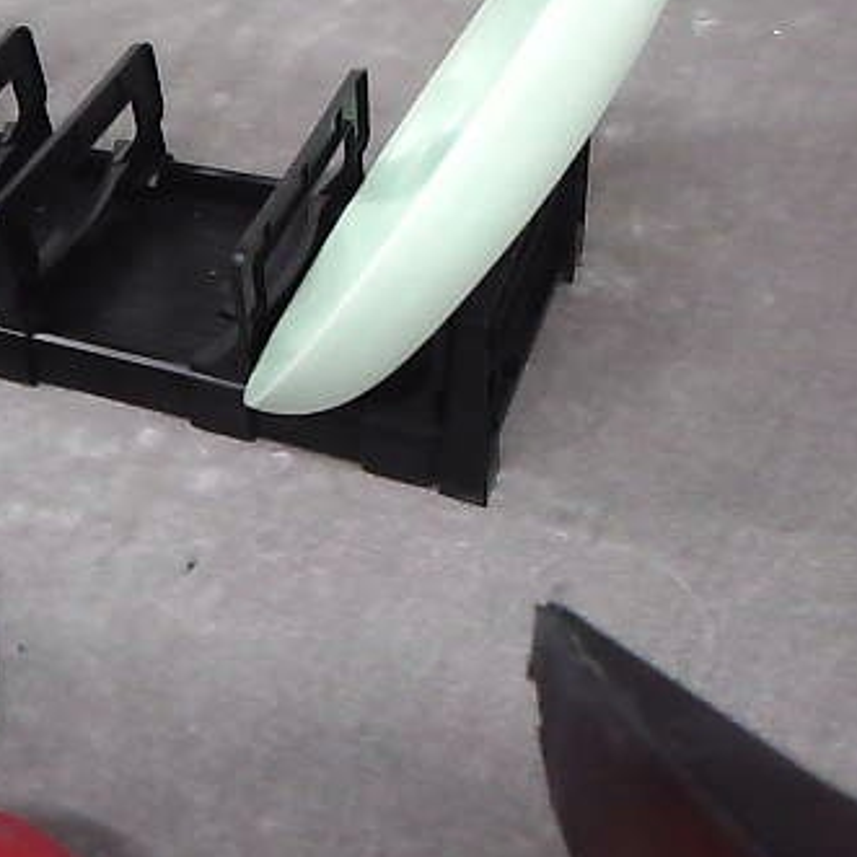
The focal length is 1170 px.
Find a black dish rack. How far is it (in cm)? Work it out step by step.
Pixel: (32, 252)
Opposite edges: (37, 380), (120, 59)
Size in the image = √((120 - 37)² + (380 - 59)²) = 332 px
Physical size ≈ 11.8 cm
Depth = focal length × physical size / size in the image = 1170 × 11.8 / 332 = 41.6 cm
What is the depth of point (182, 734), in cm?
32.0
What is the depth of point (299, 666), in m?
0.33
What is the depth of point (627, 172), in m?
0.45
